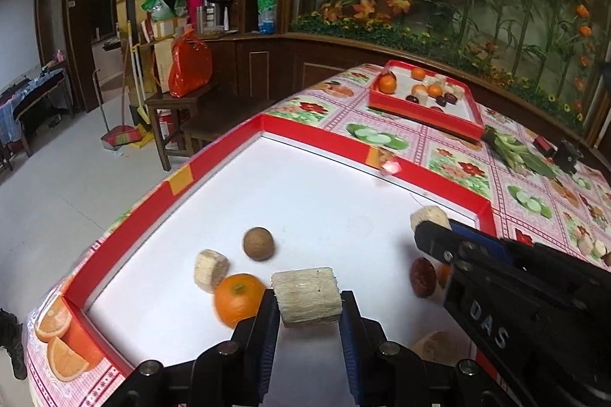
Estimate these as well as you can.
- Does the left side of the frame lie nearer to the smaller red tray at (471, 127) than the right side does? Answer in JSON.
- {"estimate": "no"}
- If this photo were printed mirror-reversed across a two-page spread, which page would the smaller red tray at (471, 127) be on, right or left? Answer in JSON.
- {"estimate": "left"}
